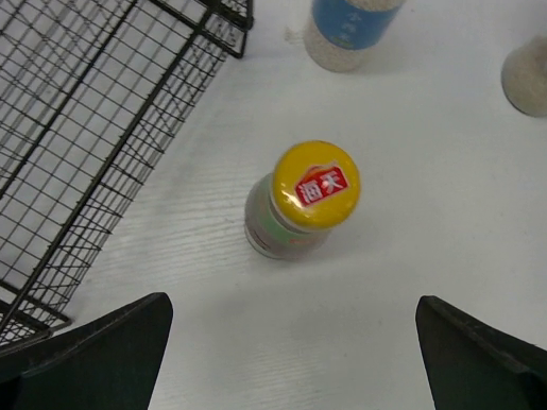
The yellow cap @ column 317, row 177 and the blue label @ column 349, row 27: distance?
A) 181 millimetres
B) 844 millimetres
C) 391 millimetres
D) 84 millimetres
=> A
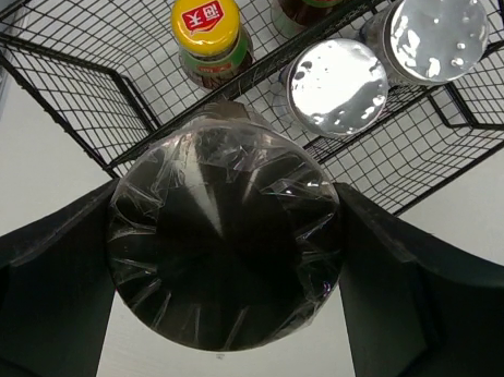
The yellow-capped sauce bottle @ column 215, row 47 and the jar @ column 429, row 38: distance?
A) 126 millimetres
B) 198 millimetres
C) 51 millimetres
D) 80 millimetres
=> A
